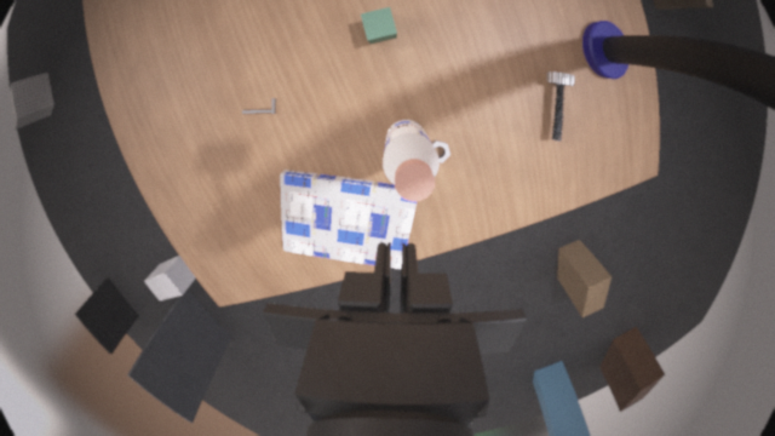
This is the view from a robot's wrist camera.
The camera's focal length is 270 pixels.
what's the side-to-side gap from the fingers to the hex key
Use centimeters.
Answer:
left by 18.0 centimeters
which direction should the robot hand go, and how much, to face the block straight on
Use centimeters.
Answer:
left by 2.1 centimeters and up by 15.2 centimeters
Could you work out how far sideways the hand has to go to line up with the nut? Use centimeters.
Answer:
right by 6.1 centimeters
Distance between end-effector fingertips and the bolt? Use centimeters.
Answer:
31.6 centimeters
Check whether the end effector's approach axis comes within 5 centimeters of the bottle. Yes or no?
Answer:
yes
